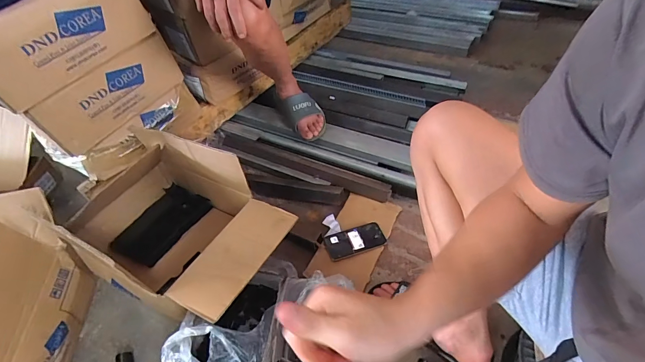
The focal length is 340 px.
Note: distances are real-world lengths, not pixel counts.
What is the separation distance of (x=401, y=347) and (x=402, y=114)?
896 mm

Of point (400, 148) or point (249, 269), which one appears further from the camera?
point (400, 148)

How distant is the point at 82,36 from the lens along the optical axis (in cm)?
66.6

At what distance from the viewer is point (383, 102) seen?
1.151 meters

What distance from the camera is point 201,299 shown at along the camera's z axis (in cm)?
61.2

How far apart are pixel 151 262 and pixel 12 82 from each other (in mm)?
466

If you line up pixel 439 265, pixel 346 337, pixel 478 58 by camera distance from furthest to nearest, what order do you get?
pixel 478 58
pixel 439 265
pixel 346 337

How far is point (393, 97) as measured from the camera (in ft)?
3.813

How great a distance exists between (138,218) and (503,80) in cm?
132.9

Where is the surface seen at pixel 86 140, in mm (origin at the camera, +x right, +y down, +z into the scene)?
(-525, -91, 759)

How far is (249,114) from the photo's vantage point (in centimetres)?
115.4

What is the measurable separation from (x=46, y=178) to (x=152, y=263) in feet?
1.761

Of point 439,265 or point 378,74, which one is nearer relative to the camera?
point 439,265

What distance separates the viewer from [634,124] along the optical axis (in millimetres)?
242

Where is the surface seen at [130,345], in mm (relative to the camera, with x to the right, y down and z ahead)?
(-404, 347, 718)

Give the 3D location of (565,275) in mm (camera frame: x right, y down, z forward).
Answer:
(318, 124, 445)

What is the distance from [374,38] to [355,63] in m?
0.430

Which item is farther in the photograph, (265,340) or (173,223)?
(173,223)

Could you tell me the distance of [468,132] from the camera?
20.96 inches

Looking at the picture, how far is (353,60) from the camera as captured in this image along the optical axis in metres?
1.343

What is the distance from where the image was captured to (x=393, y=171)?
930mm

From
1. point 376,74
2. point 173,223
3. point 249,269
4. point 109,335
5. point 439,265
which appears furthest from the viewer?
point 376,74

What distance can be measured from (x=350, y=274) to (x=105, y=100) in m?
0.674
